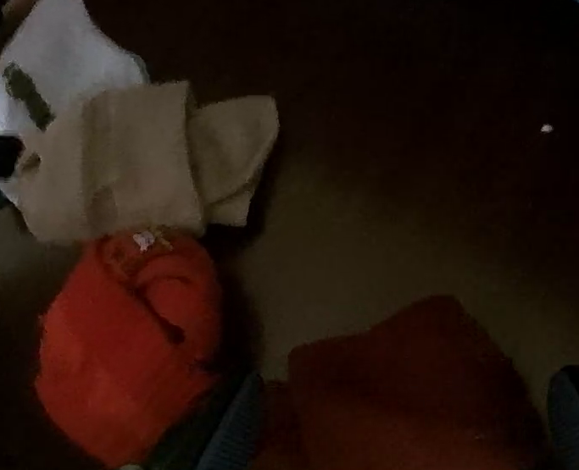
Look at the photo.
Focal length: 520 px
Query: So how far away from us is the spot at 520,438 in this picture?
[A] 71 mm
[B] 112 mm
[C] 178 mm
Result: B
Query: Please compare the spot at 408,246 and the spot at 438,423 and say which is nearer to the camera.
[A] the spot at 408,246
[B] the spot at 438,423
Result: B
Query: camera distance: the spot at 181,333 less than the spot at 23,141?
[A] Yes
[B] No
Result: A
Query: For the log: distance between the spot at 108,298 and the spot at 408,246?
[A] 93 mm
[B] 171 mm
Result: A
Query: Using depth, how far is the spot at 23,141 from the spot at 29,422?
[A] 482 mm
[B] 102 mm
[C] 47 mm
[D] 222 mm
Result: B
Query: Estimate depth: the spot at 108,298.
[A] 88 mm
[B] 53 mm
[C] 147 mm
Result: C
Query: From the camera, how far is the spot at 29,422?
[A] 19 mm
[B] 175 mm
[C] 84 mm
[D] 40 mm
Result: B
Query: Compute the norm of the vector from the spot at 181,333 to the spot at 438,423.
[A] 75 mm
[B] 43 mm
Result: A
